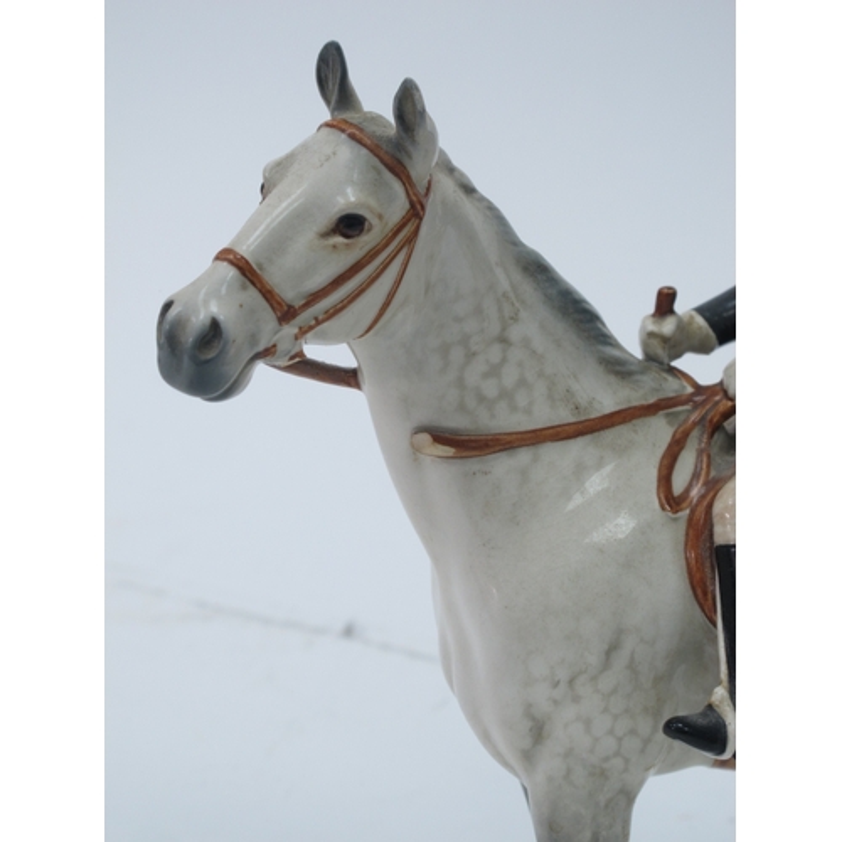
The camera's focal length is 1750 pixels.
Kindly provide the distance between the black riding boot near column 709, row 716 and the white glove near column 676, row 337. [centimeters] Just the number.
7.9
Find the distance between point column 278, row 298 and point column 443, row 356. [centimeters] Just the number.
3.8
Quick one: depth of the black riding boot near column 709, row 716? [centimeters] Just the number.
31.5
